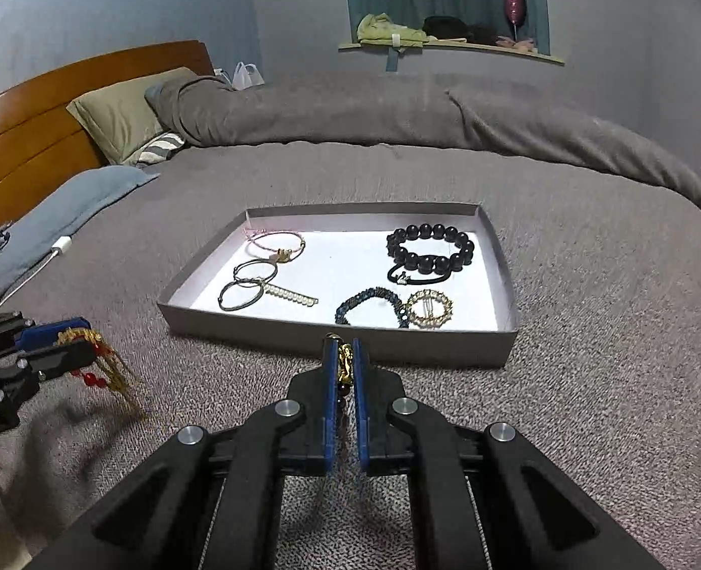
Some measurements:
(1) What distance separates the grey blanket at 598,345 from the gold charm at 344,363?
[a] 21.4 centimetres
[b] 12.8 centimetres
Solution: [a]
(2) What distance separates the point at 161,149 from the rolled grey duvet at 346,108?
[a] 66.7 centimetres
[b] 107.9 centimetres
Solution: [a]
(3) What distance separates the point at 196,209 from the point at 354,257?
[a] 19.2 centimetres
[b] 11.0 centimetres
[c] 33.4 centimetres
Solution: [c]
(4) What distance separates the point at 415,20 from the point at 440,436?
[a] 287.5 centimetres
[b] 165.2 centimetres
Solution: [a]
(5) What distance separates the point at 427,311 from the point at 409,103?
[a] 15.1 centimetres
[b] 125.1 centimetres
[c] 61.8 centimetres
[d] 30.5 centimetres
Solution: [c]
